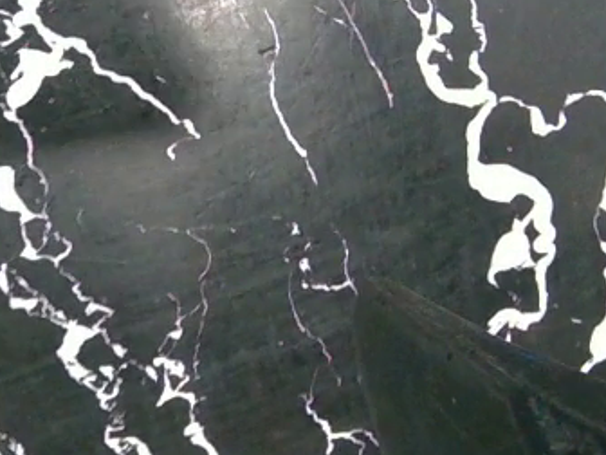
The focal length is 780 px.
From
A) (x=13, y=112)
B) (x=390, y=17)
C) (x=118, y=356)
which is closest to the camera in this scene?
(x=13, y=112)

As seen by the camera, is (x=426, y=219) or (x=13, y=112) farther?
(x=426, y=219)

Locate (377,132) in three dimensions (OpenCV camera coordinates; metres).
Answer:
(0.020, -0.027, 0.229)

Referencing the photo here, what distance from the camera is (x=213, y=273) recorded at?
0.234 m

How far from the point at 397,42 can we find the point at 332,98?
22 millimetres

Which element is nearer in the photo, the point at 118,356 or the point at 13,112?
the point at 13,112

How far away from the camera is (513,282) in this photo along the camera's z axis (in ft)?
0.902

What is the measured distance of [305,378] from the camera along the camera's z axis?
0.266m

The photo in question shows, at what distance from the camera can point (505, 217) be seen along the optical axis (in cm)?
26.0

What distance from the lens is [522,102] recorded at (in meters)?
0.241

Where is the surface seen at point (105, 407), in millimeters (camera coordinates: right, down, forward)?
(-63, 58, 245)

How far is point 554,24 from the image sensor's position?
0.231 meters

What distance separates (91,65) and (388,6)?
0.079 m

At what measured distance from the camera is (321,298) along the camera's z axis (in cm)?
25.2

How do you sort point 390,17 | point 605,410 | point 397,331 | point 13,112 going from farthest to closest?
point 390,17 → point 13,112 → point 397,331 → point 605,410

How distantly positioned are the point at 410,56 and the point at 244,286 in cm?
8.1

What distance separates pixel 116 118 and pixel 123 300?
0.058 metres

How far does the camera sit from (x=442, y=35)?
0.221 metres

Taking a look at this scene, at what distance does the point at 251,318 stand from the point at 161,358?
0.031 m

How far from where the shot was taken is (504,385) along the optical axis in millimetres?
101

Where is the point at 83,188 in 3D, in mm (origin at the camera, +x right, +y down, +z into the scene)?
(-59, -10, 205)

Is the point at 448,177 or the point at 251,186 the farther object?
the point at 448,177
